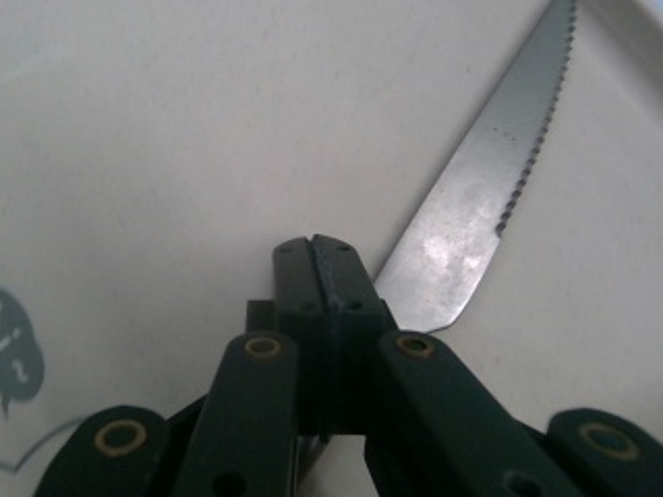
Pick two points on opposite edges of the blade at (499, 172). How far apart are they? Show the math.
Actual span ≈ 1.9 cm
Edges: (458, 147), (522, 186)
Span in pixels = sqrt((522 - 458)^2 + (186 - 147)^2) = 75 px
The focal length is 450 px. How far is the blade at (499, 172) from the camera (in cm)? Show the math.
Distance from the camera = focal length * actual span / span in pixels = 450 * 1.9 / 75 = 11.4 cm
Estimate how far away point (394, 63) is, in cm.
12.2
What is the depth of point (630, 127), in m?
0.12
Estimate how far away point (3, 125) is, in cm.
12.6
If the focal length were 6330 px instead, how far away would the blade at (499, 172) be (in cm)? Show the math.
Distance from the camera = focal length * actual span / span in pixels = 6330 * 1.9 / 75 = 160.4 cm
